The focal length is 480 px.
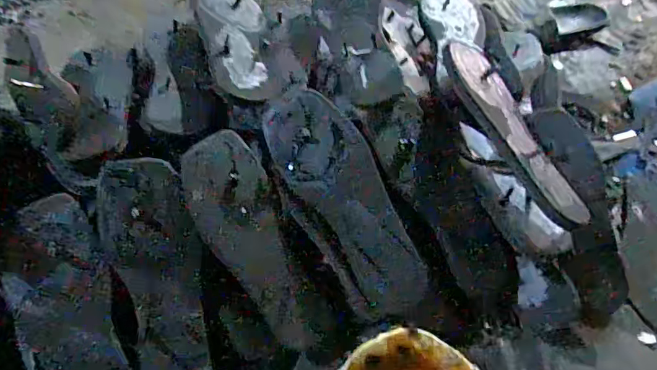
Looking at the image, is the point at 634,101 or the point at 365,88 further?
the point at 634,101

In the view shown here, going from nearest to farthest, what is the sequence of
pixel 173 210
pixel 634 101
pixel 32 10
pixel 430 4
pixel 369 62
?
pixel 173 210 < pixel 369 62 < pixel 430 4 < pixel 634 101 < pixel 32 10

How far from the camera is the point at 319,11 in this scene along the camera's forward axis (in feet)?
1.91

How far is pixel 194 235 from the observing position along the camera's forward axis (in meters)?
0.49

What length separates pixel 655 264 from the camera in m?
0.59

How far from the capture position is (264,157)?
1.672 feet

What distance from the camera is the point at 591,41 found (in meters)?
0.84

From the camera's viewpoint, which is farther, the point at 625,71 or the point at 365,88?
the point at 625,71

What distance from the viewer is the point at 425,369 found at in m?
0.43

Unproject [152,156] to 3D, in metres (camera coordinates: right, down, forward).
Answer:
(-0.184, -0.029, 0.496)

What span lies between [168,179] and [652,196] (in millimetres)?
628

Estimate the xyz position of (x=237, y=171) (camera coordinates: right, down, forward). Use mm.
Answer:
(-96, -15, 501)

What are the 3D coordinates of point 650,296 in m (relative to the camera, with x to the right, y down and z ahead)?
(0.379, 0.132, 0.565)

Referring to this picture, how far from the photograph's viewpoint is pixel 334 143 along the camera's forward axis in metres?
0.52

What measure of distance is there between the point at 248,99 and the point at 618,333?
49.1 cm

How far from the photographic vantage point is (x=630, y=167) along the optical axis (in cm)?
68.2

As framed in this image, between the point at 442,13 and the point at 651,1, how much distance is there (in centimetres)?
50.9

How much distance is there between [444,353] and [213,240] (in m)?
0.25

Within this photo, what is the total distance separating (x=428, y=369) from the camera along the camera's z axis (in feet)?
1.41

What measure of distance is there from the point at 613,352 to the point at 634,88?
45.0 centimetres

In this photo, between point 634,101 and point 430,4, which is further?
point 634,101

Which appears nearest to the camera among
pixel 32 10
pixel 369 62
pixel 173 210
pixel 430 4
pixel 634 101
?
pixel 173 210
